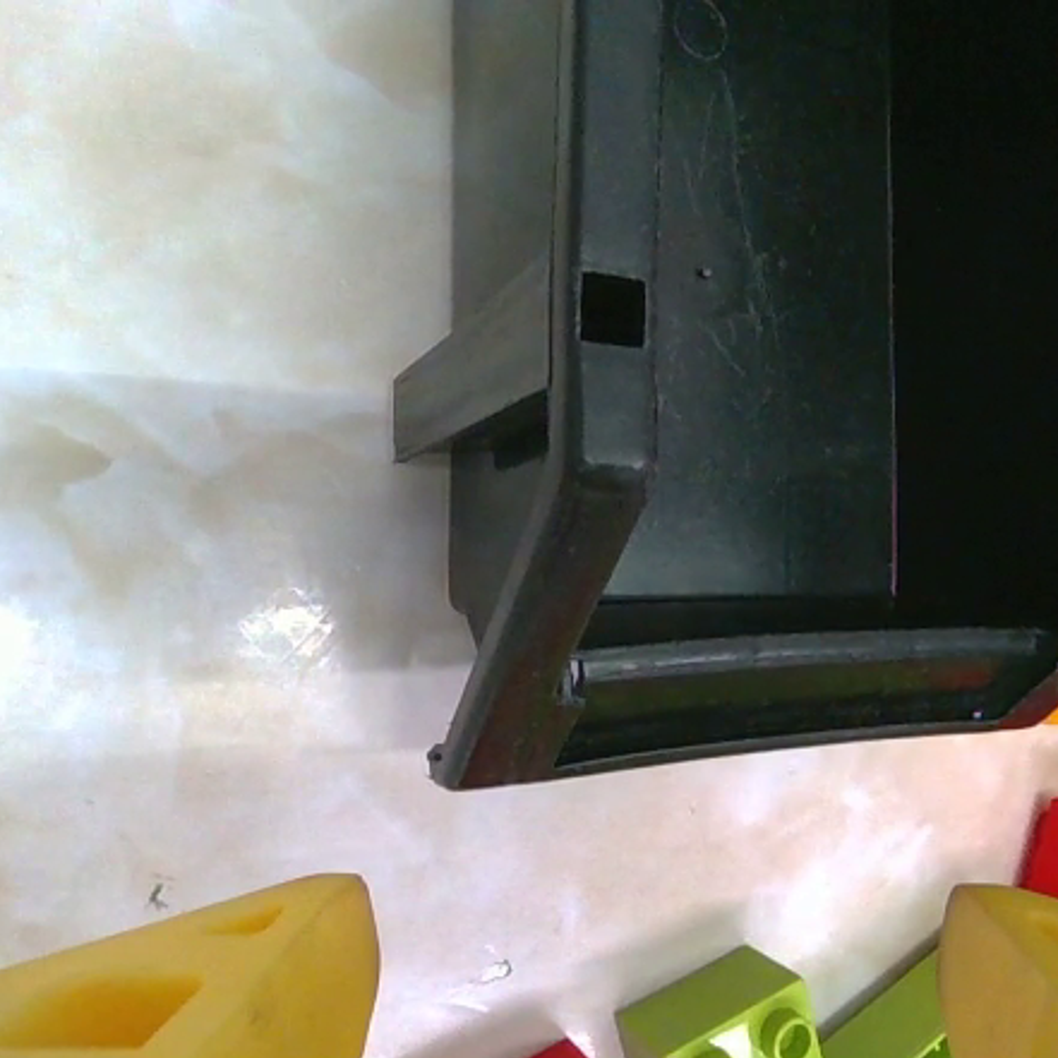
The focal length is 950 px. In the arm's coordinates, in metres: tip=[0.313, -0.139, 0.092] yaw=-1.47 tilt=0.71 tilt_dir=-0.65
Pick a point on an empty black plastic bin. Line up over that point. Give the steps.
Empty black plastic bin: pixel (620, 481)
Where the gripper would land: (425, 800)
Offset right in the picture ≈ -0.005 m, ignoring height (the point only appears right of the landing spot because of the viewpoint)
Offset up in the picture ≈ 0.045 m
Picture right, in the arm's axes = (cos(yaw), sin(yaw)) = (cos(-1.47), sin(-1.47)) = (0.101, -0.995)
Picture up, in the arm's axes = (-sin(yaw), cos(yaw)) = (0.995, 0.101)
Move = offset right × picture right + offset up × picture up = -0.005 × (0.101, -0.995) + 0.045 × (0.995, 0.101) = (0.044, 0.010) m
New position = tip + move = (0.313, -0.139) + (0.044, 0.010) = (0.357, -0.129) m
Distance to move = √(0.044² + 0.010²) = 0.045 m
Lined up before the move (within 0.02 m)? 0.045 ≥ 0.02, so no
